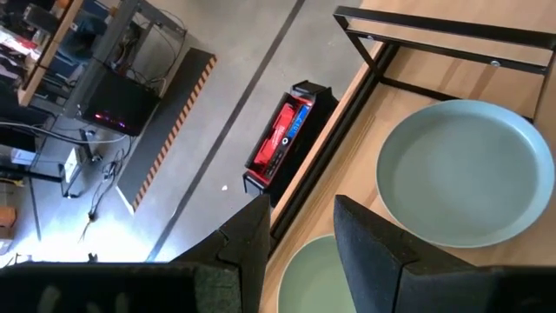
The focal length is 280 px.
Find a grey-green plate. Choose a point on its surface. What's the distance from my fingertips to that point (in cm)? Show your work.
Where the fingertips would meet: pixel (305, 207), depth ≈ 11.0 cm
Grey-green plate: pixel (466, 164), depth ≈ 35.8 cm
Forward = object depth - fingertip depth = 35.8 - 11.0 = 24.8 cm
Right of the fingertips ≈ 22.9 cm
Down from the fingertips ≈ -1.1 cm
Distance = sqrt(forward^2 + right^2 + down^2) = sqrt(24.8^2 + 22.9^2 + (-1.1)^2) = 33.8 cm
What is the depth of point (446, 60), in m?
0.410
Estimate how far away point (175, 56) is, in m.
2.845
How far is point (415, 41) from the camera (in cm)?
28.8
